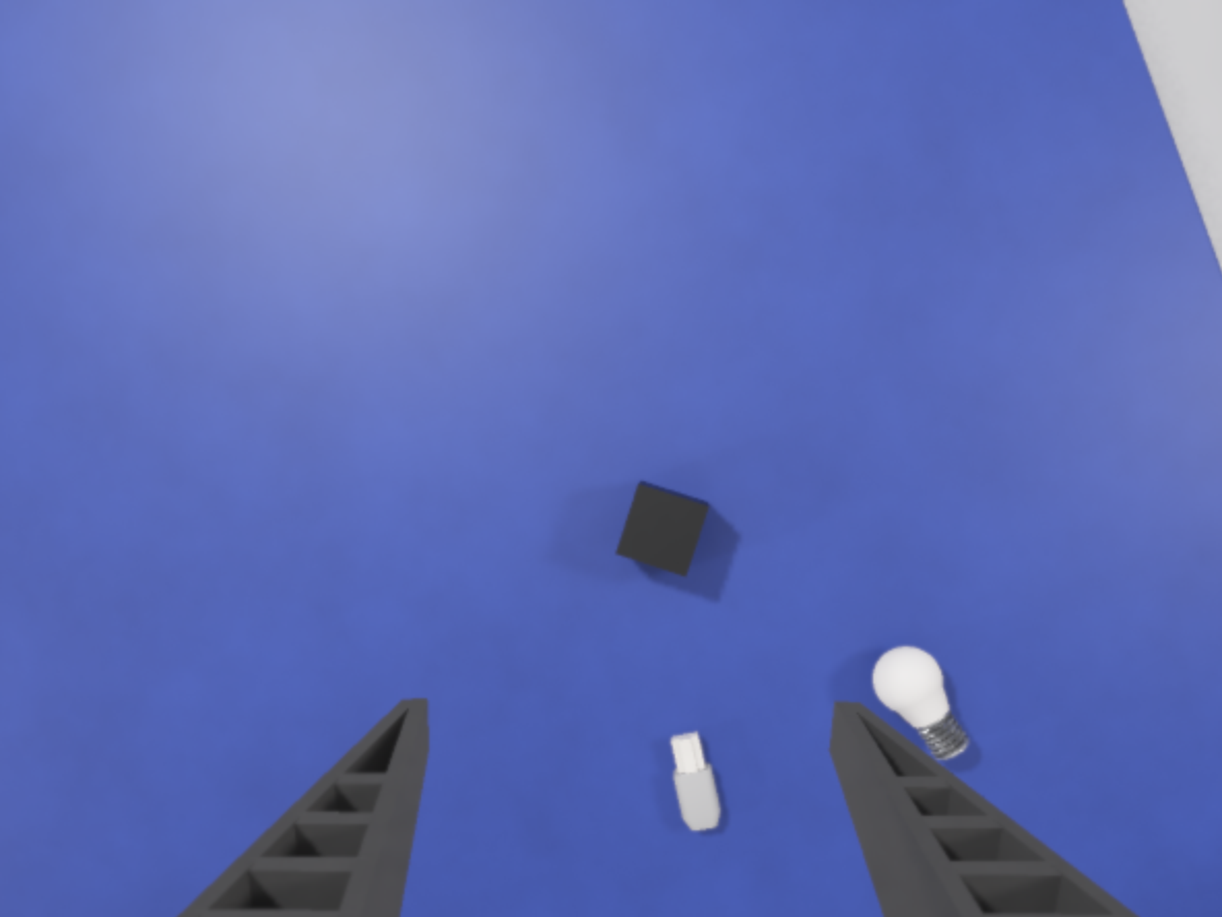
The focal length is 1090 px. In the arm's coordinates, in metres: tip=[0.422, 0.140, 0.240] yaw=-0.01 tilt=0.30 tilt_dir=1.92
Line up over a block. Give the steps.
Block: pixel (663, 527)
Where the gripper would land: (666, 537)
Offset right in the picture ≈ -0.001 m
Offset up in the picture ≈ 0.004 m
Picture right, in the arm's axes = (cos(yaw), sin(yaw)) = (cos(-0.01), sin(-0.01)) = (1.000, -0.010)
Picture up, in the arm's axes = (-sin(yaw), cos(yaw)) = (0.010, 1.000)
Move = offset right × picture right + offset up × picture up = -0.001 × (1.000, -0.010) + 0.004 × (0.010, 1.000) = (-0.001, 0.004) m
Target = tip + move = (0.422, 0.140) + (-0.001, 0.004) = (0.421, 0.144) m
Distance to move = √((-0.001)² + 0.004²) = 0.004 m
Lined up before moving (within 0.02 m)? 0.004 < 0.02, so yes
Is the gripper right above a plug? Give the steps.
Plug: pixel (694, 783)
Where the gripper would land: (666, 537)
Offset right in the picture ≈ 0.013 m
Offset up in the picture ≈ -0.110 m
Picture right, in the arm's axes = (cos(yaw), sin(yaw)) = (cos(-0.01), sin(-0.01)) = (1.000, -0.010)
Picture up, in the arm's axes = (-sin(yaw), cos(yaw)) = (0.010, 1.000)
Move = offset right × picture right + offset up × picture up = 0.013 × (1.000, -0.010) + (-0.110) × (0.010, 1.000) = (0.012, -0.110) m
Target = tip + move = (0.422, 0.140) + (0.012, -0.110) = (0.434, 0.030) m
Distance to move = √(0.012² + (-0.110)²) = 0.111 m
Lined up (within 0.02 m)? 0.111 ≥ 0.02, so no
